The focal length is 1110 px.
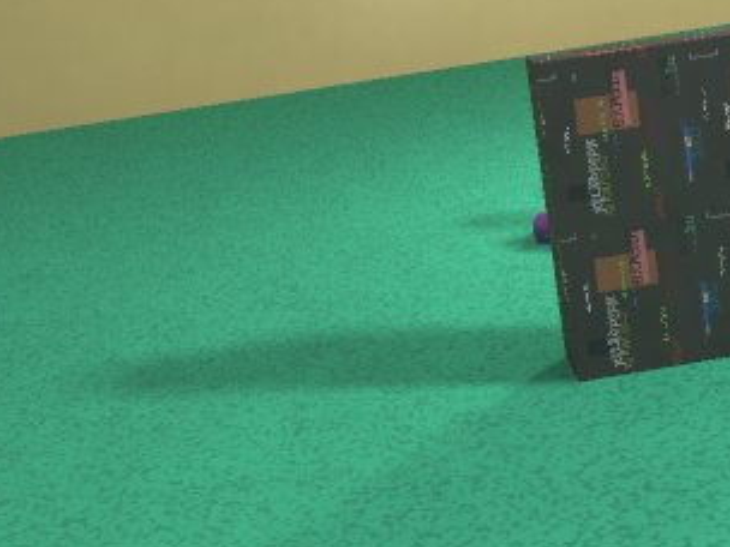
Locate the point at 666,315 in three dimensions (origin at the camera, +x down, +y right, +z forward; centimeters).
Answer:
(2.9, 20.3, 73.5)

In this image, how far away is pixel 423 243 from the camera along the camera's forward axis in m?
1.220

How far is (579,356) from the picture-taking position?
74.4 cm

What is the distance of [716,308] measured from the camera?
73.3 centimetres

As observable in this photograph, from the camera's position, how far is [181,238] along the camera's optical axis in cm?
147.5

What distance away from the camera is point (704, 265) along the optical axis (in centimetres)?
72.6

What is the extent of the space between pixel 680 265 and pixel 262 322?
1.407 feet

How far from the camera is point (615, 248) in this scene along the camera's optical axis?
72.5 cm

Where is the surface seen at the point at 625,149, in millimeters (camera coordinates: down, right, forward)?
(-80, 169, 708)

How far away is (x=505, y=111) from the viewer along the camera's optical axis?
2.220 metres

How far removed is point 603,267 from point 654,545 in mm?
238

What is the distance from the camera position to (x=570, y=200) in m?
0.717

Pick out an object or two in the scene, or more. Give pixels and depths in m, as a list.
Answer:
- box (666, 200): 0.715 m
